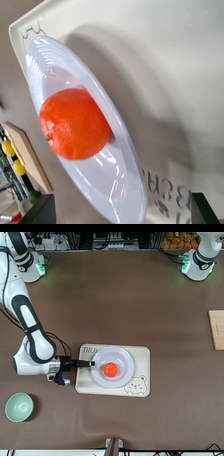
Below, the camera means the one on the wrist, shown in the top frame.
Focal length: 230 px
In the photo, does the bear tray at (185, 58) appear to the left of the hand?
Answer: No.
